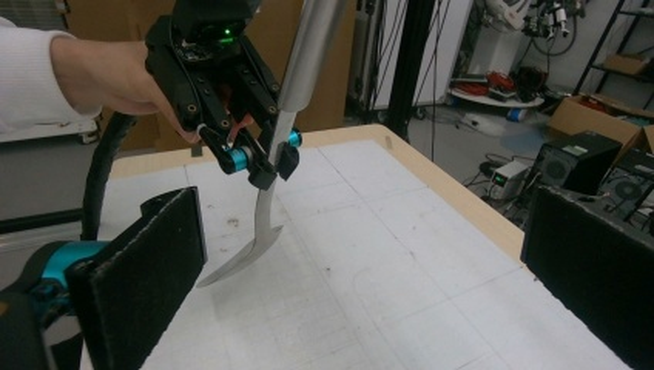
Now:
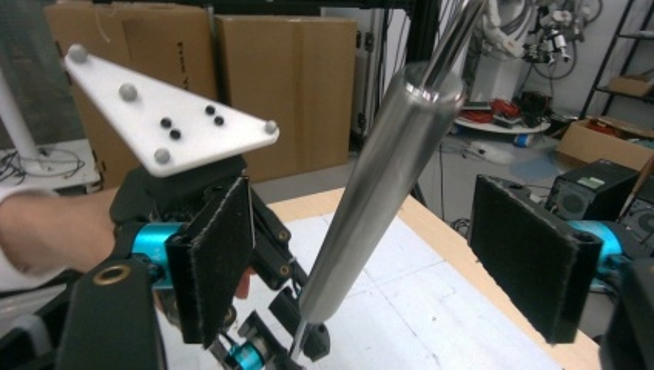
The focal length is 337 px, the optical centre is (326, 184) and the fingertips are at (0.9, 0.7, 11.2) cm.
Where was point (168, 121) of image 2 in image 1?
out of view
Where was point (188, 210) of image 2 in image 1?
[205, 47]
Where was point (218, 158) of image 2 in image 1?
out of view
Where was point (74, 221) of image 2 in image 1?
[113, 53]
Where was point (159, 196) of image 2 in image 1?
[183, 24]
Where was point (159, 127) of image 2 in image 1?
out of view
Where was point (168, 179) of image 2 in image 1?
[192, 3]
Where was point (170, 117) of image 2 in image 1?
out of view
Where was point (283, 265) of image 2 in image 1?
[271, 106]
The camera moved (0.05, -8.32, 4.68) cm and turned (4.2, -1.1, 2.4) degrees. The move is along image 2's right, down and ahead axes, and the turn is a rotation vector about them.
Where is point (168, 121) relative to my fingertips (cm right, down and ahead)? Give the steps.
In image 1: out of view, so can't triangulate
Depth by eye ≈ 13.8 cm
Right of the camera = (x - centre x) * depth / focal length = (168 - 326) * 13.8 / 337 = -6.5 cm
Down from the camera = (y - centre y) * depth / focal length = (121 - 184) * 13.8 / 337 = -2.6 cm
Offset = (right, down, depth) - fingertips = (-6.5, -2.6, 13.8) - (0.9, 0.7, 11.2) = (-7.4, -3.3, 2.6) cm
Is that point where the fingertips would close? no
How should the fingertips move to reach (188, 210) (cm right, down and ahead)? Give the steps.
In image 1: (205, 47)
Lens distortion: small
Corrected for the turn = (205, 47) rotated by (-4.2, 1.1, -2.4) degrees = (210, 81)
Parallax in y = 81 - 210 = -129 px
Pixels from centre = 81 - 184 = -103 px
Depth = (focal length * move down - pixels from centre * move ahead) / parallax = (337 * (-8.32) - (-103) * 4.68) / (-129) = (-2803.84 - (-482.04)) / (-129) = -2321.8 / (-129) = 18.0 cm
Right of the camera = (x - centre x) * depth / focal length = (188 - 326) * 18.0 / 337 = -7.4 cm
Down from the camera = (y - centre y) * depth / focal length = (210 - 184) * 18.0 / 337 = 1.4 cm
Offset = (right, down, depth) - fingertips = (-7.4, 1.4, 18.0) - (0.9, 0.7, 11.2) = (-8.3, 0.7, 6.8) cm
Is that point where the fingertips would close? no
